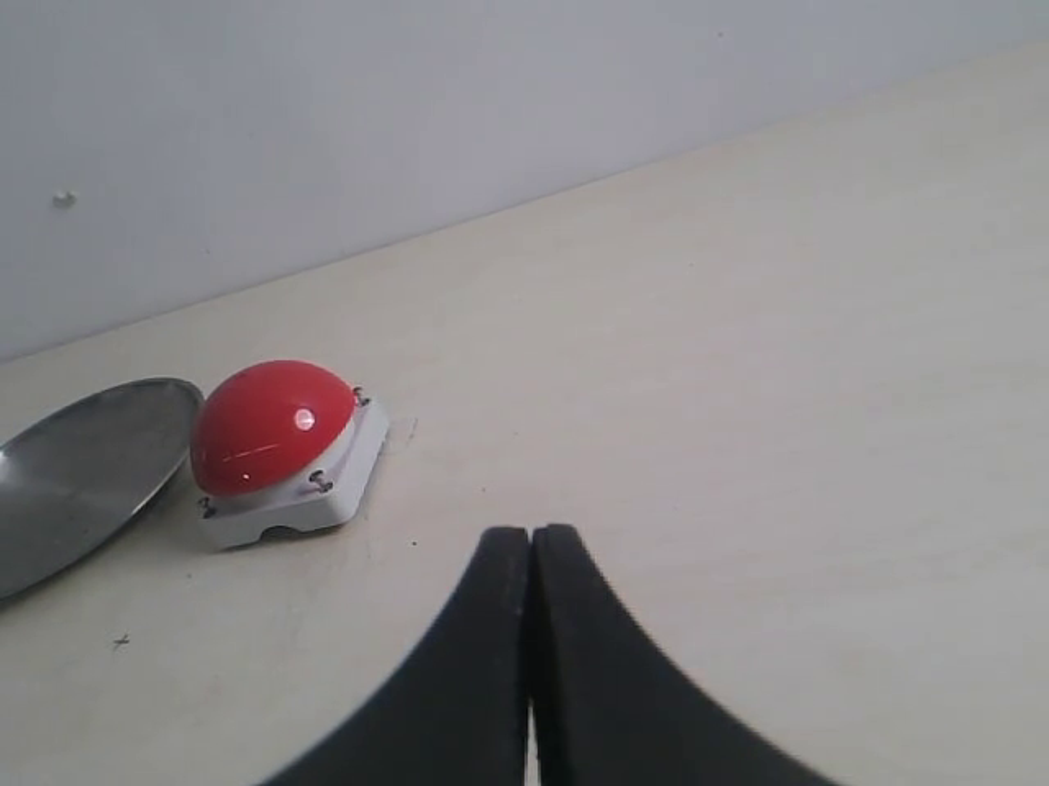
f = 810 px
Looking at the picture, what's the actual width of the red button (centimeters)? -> approx. 8.9 centimeters
